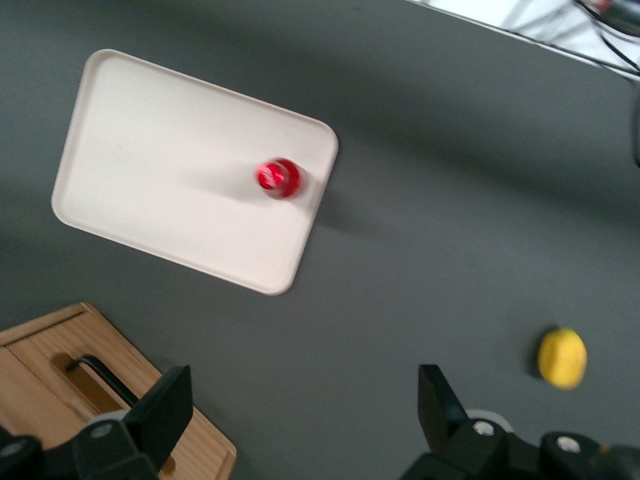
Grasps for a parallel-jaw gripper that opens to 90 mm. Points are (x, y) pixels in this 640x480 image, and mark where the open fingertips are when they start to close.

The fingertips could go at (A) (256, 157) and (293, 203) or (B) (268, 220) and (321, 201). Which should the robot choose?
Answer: A

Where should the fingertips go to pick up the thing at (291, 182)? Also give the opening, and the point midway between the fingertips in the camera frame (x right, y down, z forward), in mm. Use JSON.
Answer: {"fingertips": [[264, 157], [289, 200]], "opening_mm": 60, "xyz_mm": [-58, -76, 476]}

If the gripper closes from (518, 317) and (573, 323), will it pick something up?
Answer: No

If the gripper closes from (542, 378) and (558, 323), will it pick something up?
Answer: Yes

